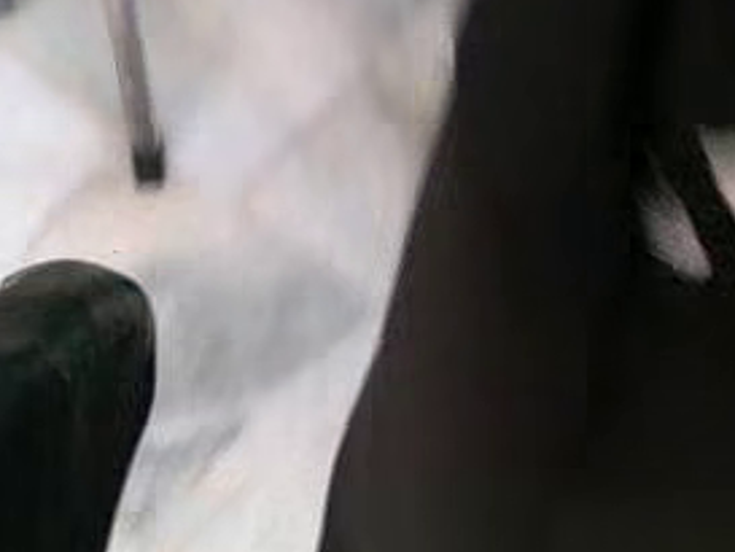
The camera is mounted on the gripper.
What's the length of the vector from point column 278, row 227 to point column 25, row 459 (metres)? 0.788 m.
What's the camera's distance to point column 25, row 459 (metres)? 0.071 m.
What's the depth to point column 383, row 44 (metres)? 0.913 m.
